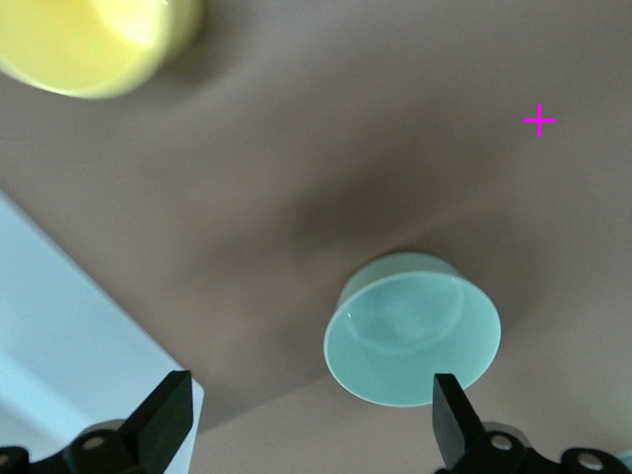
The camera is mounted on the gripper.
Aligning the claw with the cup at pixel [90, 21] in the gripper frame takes 11.8 centimeters to the left and 16.3 centimeters up.
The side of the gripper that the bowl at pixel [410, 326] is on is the right.
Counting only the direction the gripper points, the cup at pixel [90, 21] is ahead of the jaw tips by 5.8 centimeters.
